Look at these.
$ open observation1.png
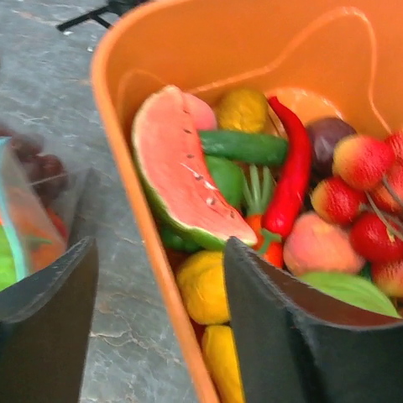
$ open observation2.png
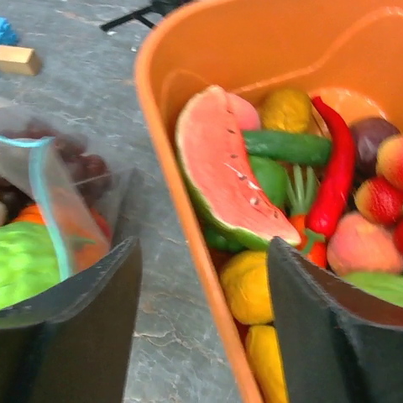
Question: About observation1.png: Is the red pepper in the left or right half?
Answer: right

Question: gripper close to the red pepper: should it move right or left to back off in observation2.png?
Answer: left

